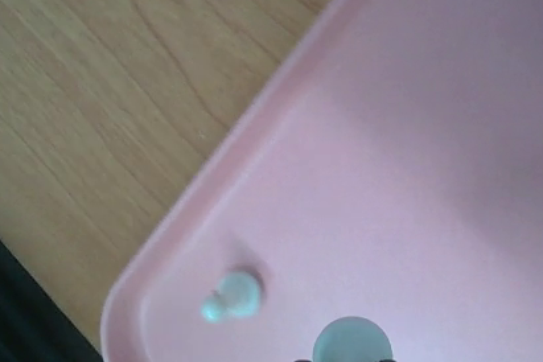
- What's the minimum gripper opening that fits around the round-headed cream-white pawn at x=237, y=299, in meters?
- 0.020 m
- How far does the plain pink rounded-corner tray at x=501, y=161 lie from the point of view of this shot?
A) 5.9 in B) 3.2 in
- A)
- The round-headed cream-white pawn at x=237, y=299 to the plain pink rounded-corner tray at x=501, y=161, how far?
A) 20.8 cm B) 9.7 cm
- B)
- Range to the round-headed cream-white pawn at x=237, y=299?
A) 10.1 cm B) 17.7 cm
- B)
